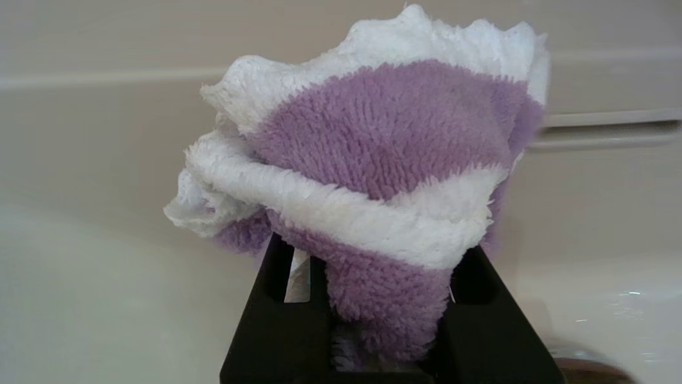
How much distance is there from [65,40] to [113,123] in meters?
0.055

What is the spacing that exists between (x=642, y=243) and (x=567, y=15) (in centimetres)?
14.1

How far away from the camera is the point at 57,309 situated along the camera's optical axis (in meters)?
0.202

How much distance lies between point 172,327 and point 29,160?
108 millimetres

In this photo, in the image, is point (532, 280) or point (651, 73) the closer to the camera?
point (651, 73)

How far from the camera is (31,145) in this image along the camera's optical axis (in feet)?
0.585

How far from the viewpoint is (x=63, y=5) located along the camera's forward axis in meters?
0.205

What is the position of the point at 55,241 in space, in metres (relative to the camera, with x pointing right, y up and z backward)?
(-0.144, -0.025, -0.204)

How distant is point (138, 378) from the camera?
20.9 cm

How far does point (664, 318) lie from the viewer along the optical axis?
23.4 centimetres

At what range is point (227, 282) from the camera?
9.34 inches

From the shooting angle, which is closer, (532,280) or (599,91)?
(599,91)

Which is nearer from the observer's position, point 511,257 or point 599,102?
point 599,102

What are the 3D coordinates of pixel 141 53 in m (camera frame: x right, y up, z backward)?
(-0.091, 0.063, -0.187)

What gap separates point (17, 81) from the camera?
0.591 ft

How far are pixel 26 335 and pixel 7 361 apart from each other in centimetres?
1.3

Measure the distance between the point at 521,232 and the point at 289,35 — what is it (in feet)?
0.526

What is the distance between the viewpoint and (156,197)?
203mm

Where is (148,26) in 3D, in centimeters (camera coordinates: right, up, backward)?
(-9.1, 7.9, -19.6)

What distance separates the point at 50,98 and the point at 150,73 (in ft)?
0.142

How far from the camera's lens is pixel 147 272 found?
8.88 inches
